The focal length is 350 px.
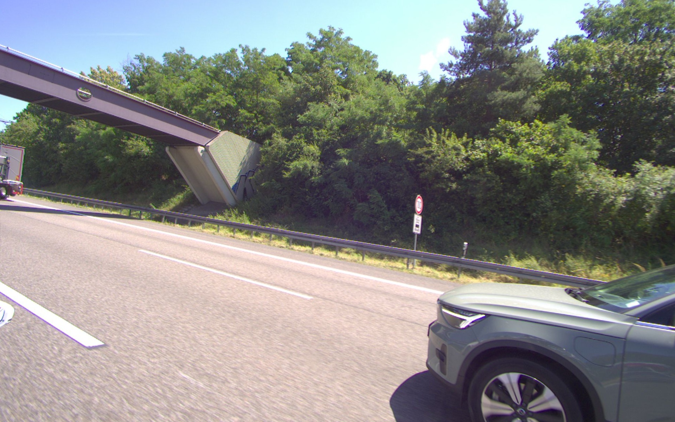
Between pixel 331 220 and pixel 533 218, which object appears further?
pixel 331 220

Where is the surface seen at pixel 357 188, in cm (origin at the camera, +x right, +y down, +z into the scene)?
(108, -184, 2073)

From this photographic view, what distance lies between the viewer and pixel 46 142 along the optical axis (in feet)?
132

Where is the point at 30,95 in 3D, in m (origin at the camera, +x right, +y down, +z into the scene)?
(-15.09, -5.87, 16.93)

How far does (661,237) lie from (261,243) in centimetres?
1682

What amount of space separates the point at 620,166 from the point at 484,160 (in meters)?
7.89

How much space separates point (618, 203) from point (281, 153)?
1872cm

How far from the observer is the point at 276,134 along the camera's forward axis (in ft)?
87.1

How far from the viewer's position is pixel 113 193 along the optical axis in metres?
34.8

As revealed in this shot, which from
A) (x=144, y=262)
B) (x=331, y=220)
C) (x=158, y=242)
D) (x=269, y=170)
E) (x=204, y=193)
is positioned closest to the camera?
(x=144, y=262)

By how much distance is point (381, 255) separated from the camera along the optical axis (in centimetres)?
1639

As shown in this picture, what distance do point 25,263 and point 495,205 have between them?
16.7 m

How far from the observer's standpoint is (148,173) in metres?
33.1

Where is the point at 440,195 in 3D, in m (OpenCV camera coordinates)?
(5.67, -1.36, 19.37)

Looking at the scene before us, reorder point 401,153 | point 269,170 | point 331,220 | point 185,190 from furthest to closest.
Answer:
point 185,190 > point 269,170 > point 331,220 > point 401,153

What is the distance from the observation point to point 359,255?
16514 millimetres

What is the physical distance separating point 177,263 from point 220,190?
17.4 m

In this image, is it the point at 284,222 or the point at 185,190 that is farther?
the point at 185,190

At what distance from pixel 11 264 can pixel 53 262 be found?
69cm

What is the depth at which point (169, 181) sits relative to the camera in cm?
3502

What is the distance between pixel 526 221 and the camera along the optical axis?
17.6m

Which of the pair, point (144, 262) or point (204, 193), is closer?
point (144, 262)

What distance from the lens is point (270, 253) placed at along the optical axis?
13.4m
